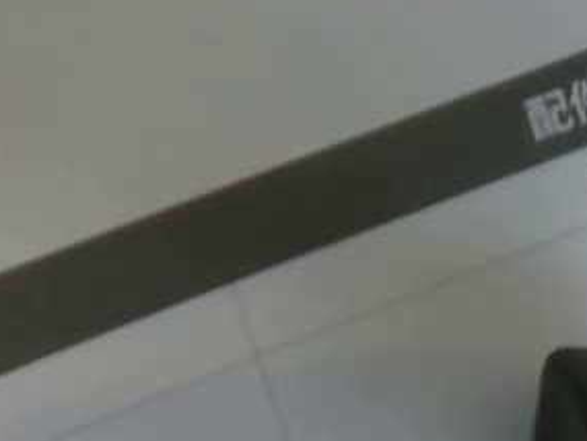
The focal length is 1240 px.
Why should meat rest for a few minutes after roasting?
Resting helps the meat keep its juices when it is cut.
Between the point at (585, 36) and the dark header bar at (116, 279), how far is it? Answer in a sentence.
In the real scene, the dark header bar at (116, 279) and the point at (585, 36) are separated by 0.049 metres, point to point.
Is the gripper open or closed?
Can't tell from this view.
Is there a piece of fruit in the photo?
No, there is no fruit in view.
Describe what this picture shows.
A dark band with pale Chinese characters near its right end runs diagonally across a plain, light grey surface with thin lines on it, and a dark rounded object pokes in at the lower right.
